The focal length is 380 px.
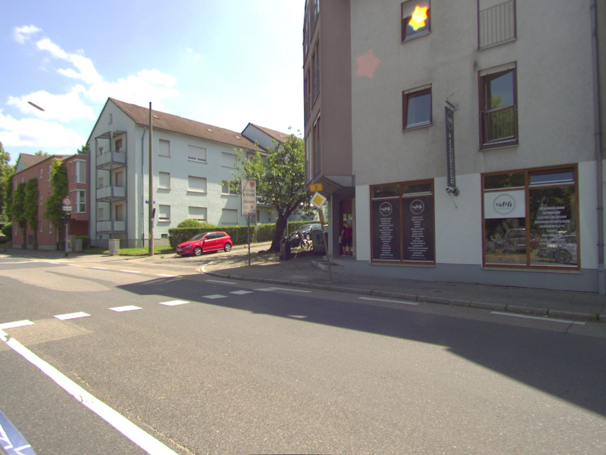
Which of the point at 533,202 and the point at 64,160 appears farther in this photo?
the point at 64,160

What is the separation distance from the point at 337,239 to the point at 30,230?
39.2 meters

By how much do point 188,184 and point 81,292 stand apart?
25.6 metres

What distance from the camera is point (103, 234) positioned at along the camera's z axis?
31.0 metres

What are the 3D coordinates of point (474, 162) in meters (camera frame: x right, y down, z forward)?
(4.85, -1.79, 10.83)

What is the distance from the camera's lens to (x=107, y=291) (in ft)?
32.9

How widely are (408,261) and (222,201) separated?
90.9 ft

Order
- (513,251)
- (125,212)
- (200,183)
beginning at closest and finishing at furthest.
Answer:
(513,251)
(125,212)
(200,183)

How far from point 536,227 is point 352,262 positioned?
5.53 metres

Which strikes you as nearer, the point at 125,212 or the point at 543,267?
the point at 543,267

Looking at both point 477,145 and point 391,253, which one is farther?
point 391,253

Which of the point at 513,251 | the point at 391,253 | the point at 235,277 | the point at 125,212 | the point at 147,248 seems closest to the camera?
the point at 513,251

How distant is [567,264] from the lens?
31.4ft

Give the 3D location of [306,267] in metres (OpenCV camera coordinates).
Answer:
(0.12, 1.63, 15.84)

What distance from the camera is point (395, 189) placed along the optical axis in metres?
13.7

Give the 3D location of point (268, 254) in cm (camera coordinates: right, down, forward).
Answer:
(-194, 148, 2104)

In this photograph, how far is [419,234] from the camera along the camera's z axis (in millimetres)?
11853

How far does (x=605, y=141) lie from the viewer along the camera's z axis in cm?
910

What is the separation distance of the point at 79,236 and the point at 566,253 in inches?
1613

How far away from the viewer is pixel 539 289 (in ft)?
30.9

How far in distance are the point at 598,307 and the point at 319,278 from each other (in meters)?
7.03

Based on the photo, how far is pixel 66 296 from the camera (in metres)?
8.86

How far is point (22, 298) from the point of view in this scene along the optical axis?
8.72 meters
